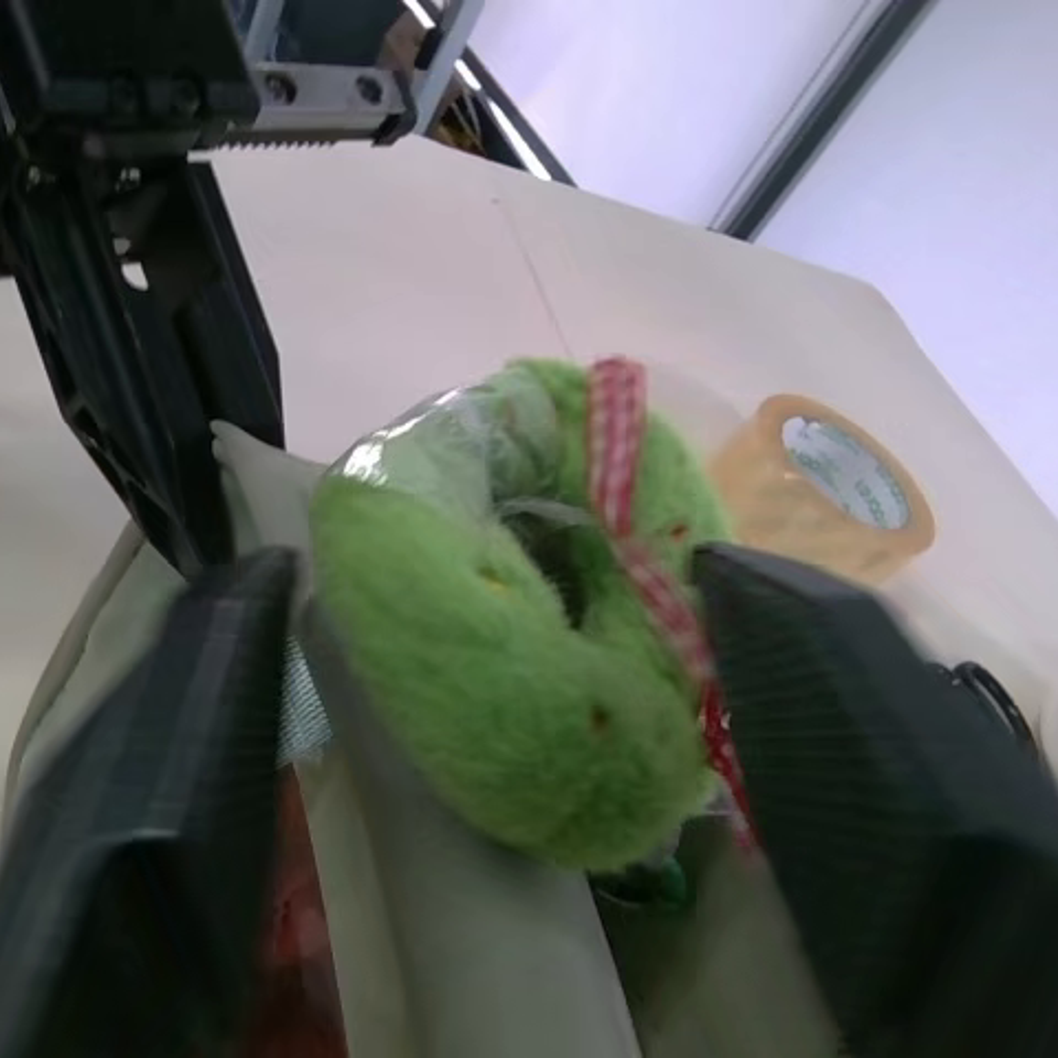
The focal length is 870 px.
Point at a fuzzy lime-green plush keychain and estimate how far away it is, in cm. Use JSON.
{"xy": [505, 649], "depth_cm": 9.6}
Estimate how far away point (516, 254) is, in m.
0.556
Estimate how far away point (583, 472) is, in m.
0.116
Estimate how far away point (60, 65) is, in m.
0.123
